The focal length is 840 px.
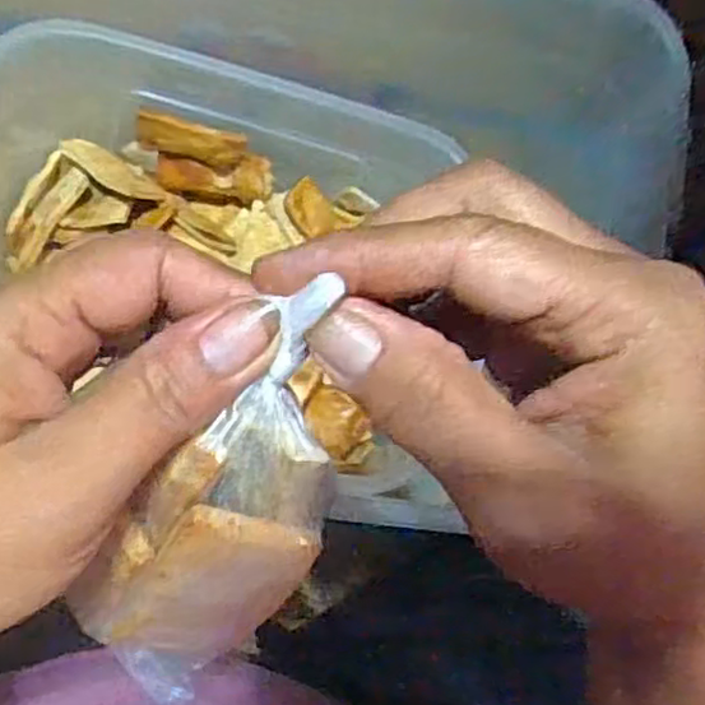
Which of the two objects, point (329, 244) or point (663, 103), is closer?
point (329, 244)

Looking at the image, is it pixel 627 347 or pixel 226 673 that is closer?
pixel 627 347

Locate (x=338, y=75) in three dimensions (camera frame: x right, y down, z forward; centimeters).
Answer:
(-1.4, -19.0, 63.6)

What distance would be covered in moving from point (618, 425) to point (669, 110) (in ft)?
1.43

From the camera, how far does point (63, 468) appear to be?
0.17 m

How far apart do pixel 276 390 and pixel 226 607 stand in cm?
7.1

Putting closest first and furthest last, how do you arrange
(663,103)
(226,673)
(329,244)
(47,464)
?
(47,464)
(329,244)
(226,673)
(663,103)

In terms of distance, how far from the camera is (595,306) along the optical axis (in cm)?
17.6

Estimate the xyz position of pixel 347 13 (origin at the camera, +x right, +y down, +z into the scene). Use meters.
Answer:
(-0.008, -0.226, 0.622)

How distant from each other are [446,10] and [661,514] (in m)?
0.50

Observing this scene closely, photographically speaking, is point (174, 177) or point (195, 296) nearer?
point (195, 296)

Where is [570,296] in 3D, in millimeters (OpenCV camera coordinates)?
(42, -10, 177)

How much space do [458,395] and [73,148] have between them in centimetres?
50.6

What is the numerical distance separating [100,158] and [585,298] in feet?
1.64

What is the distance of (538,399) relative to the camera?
0.19m

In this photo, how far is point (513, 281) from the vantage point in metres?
0.18

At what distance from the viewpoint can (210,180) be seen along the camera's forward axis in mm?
604

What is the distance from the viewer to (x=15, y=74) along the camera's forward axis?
582 mm

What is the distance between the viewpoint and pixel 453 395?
7.04 inches

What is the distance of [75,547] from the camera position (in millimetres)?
167

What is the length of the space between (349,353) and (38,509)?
75 mm

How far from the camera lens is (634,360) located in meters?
0.17

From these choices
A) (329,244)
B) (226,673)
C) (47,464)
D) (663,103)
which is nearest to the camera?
(47,464)
